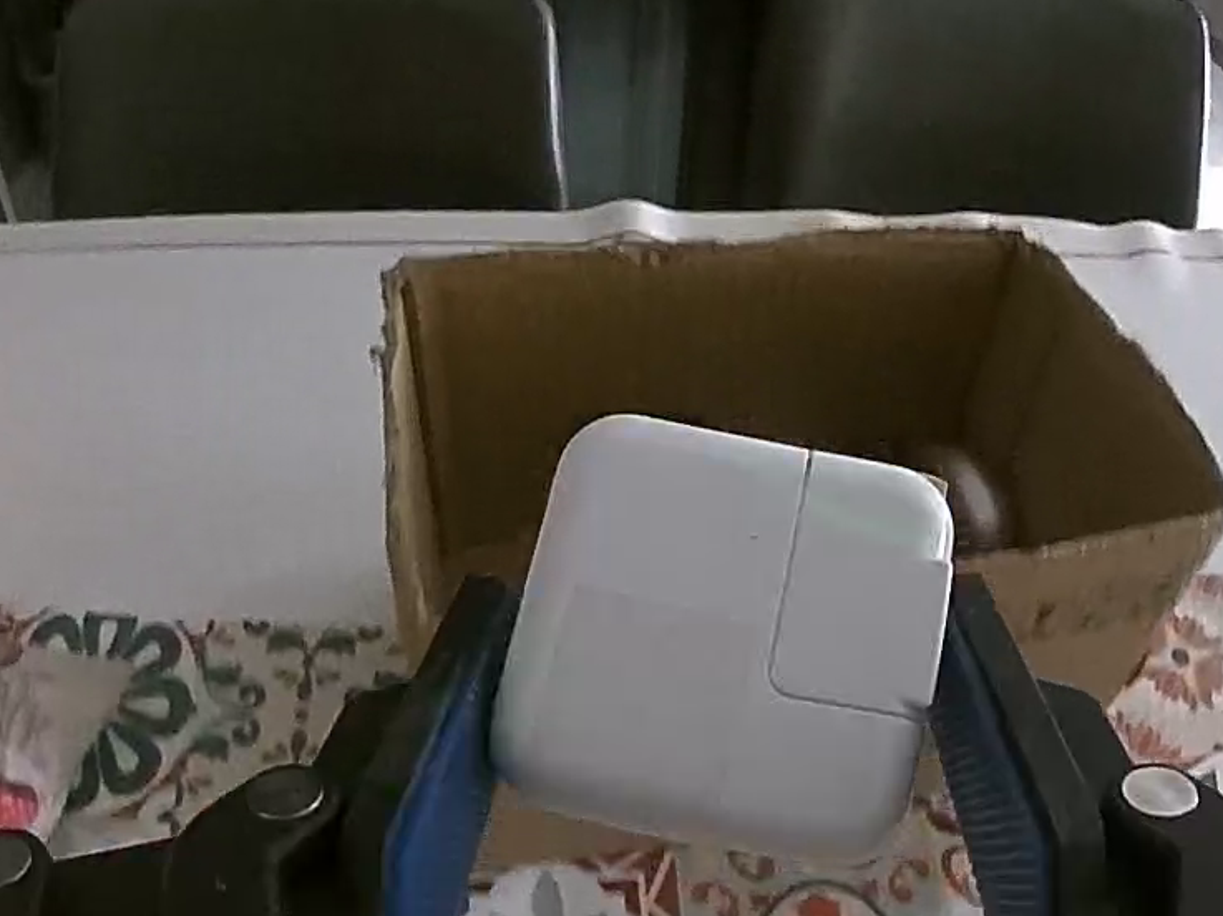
Ignore everything else; how wide is the white square charger block (centimeters)?
=> That'd be about 4.3 cm.
between the white square charger block and the brown cardboard box near x=881, y=344 which is further from camera
=> The brown cardboard box is the farther one.
